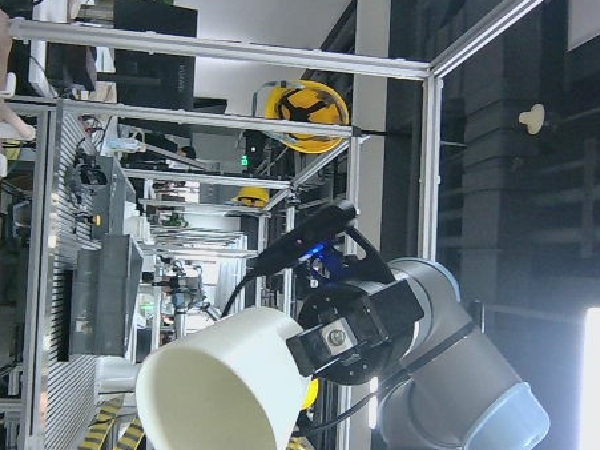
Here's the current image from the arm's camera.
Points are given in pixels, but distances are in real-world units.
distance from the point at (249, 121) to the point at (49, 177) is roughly 62 cm
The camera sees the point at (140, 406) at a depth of 39 cm.
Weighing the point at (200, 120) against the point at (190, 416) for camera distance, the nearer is the point at (190, 416).
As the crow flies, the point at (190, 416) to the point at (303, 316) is 10 cm.
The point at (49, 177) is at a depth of 181 cm.
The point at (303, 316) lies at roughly 43 cm from the camera.
